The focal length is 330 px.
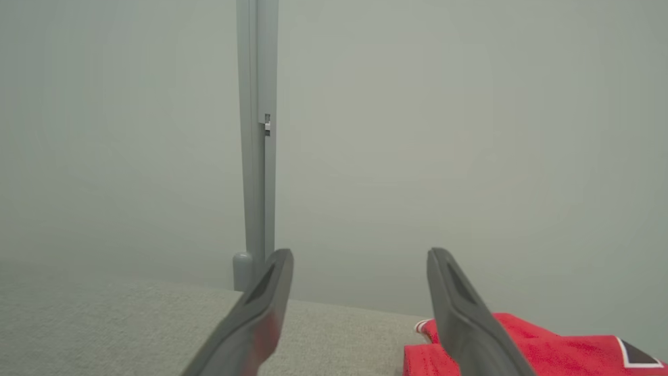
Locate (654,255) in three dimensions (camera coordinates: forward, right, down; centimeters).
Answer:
(47.9, 50.6, 10.3)

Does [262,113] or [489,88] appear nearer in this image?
[489,88]

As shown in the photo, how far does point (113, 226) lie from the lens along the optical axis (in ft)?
2.19

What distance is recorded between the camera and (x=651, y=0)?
39.5cm

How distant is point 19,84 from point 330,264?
0.62m

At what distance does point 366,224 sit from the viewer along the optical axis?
56.7cm

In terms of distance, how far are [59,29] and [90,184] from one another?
25.9cm

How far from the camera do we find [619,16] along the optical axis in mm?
409

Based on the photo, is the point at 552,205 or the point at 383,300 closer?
the point at 552,205

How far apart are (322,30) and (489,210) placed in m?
0.37

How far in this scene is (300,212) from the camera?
58.5 centimetres

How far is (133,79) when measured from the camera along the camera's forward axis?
22.55 inches

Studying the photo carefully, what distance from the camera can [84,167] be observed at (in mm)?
638

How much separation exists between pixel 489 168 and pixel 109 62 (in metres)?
0.62

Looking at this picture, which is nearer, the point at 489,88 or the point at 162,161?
the point at 489,88

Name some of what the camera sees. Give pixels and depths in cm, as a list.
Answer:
- post (254, 126): 56.6 cm

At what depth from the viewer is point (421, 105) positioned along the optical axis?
1.622ft

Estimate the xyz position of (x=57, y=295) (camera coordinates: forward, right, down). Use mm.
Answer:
(306, -255, 99)
